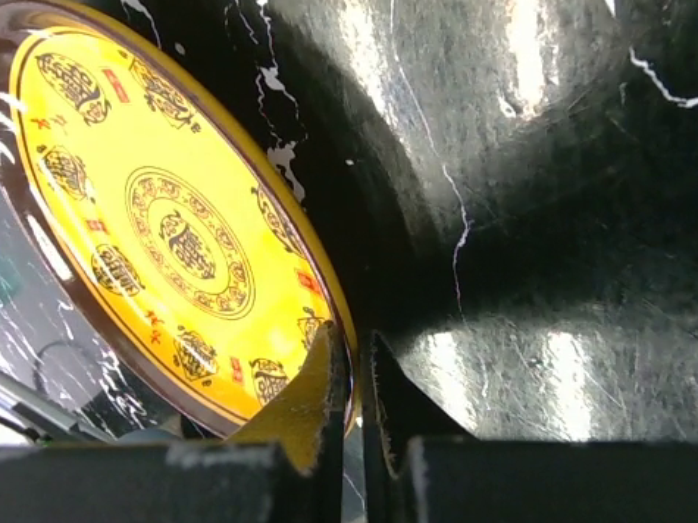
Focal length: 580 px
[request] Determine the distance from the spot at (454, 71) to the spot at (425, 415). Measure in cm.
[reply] About 5.7 cm
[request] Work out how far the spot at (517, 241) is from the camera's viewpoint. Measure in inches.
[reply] About 4.3 in
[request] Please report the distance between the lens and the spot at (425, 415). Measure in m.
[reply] About 0.087 m
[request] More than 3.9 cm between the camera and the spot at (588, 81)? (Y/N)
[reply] Y
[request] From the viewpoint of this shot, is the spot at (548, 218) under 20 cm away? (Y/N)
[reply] Y
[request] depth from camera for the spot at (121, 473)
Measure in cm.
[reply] About 3.3 cm
